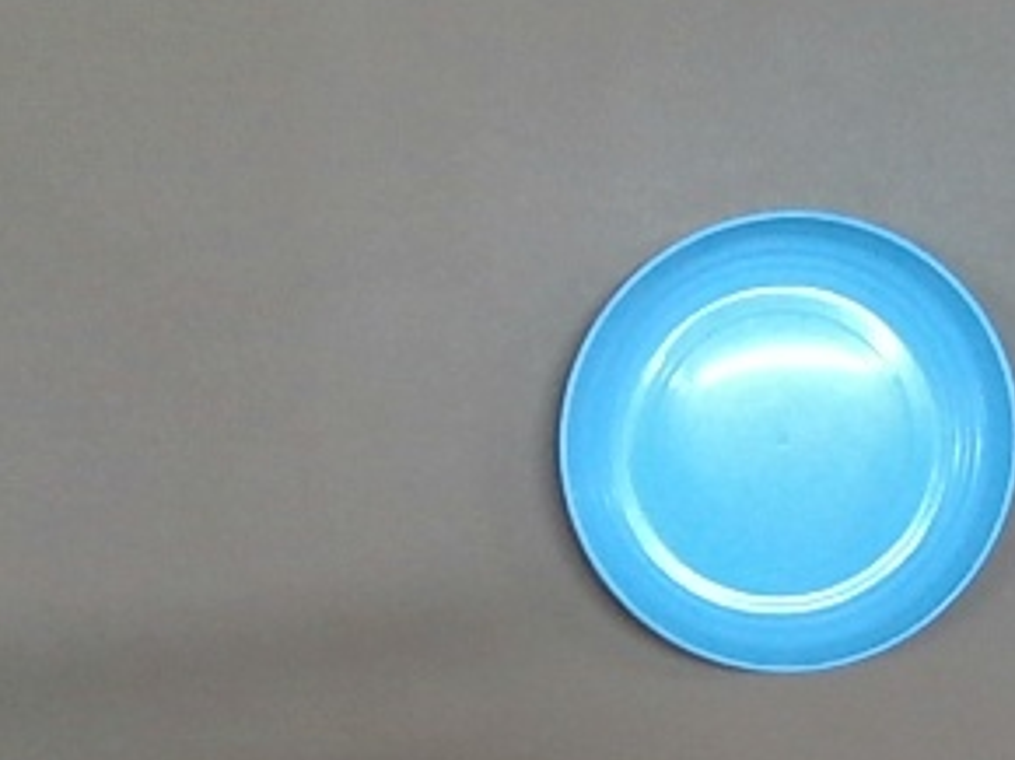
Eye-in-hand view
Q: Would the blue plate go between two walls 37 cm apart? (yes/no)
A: Yes
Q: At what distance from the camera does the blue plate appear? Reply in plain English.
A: The camera is 59.9 cm from the blue plate.
